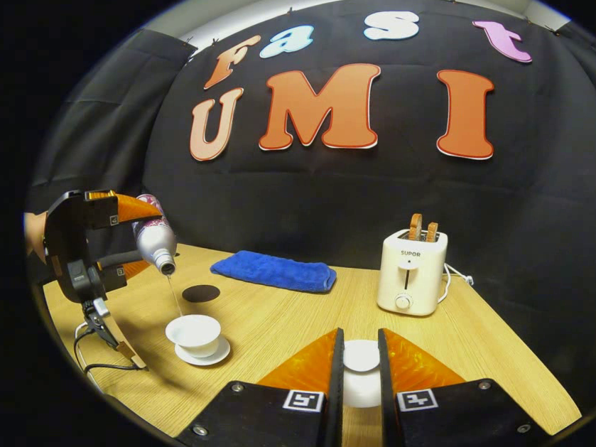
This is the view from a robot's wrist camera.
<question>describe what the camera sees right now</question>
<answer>A gripper on the left pours from a bottle into a white cup on a wooden table, with a blue towel and a white toaster behind, another gripper in front, and big letters on a black backdrop.</answer>
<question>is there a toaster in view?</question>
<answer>Yes, there is.</answer>
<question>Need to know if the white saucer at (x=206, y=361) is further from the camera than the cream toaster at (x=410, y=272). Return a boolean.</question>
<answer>false</answer>
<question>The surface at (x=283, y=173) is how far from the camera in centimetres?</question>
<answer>64.1</answer>
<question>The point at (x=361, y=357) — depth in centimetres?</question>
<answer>10.6</answer>
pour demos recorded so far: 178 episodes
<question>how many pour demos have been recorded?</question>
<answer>178 episodes</answer>
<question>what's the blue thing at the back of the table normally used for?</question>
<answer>It looks like a towel, normally used for wiping or drying things.</answer>
